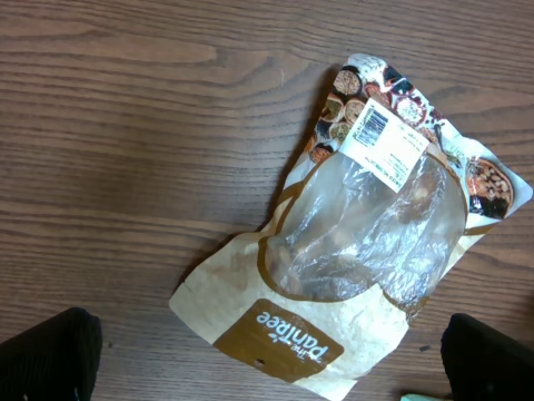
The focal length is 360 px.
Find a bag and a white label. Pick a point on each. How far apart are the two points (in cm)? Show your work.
Bag: pixel (303, 300), depth ≈ 22.2 cm
White label: pixel (384, 145), depth ≈ 21.6 cm
Gap in the image plane ≈ 10.6 cm
Depth gap = 22.2 − 21.6 = 0.6 cm
Total distance = √(gap in the image plane² + depth gap²) = √(10.6² + 0.6²) = 10.6 cm
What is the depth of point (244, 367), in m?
0.272
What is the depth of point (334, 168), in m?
0.220
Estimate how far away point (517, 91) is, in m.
0.276
